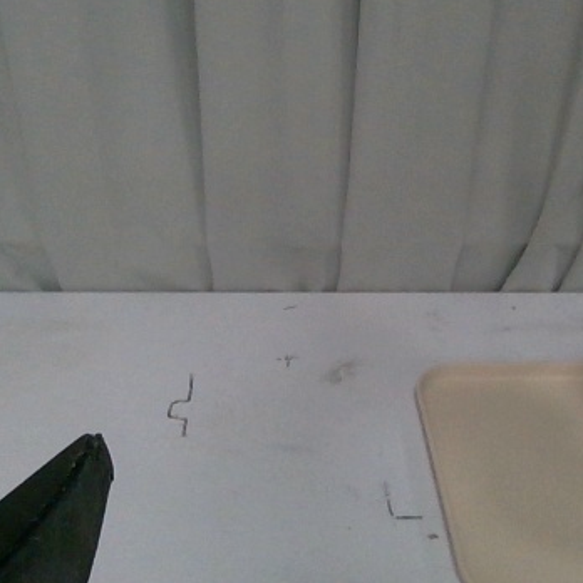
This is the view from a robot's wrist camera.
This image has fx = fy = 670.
Question: Relative move from jaws to the plate @ [560, 474]?
A) 16cm left, 25cm up, 25cm forward B) 16cm right, 25cm up, 25cm forward C) 16cm left, 25cm down, 25cm forward D) 16cm right, 25cm down, 25cm forward
Answer: D

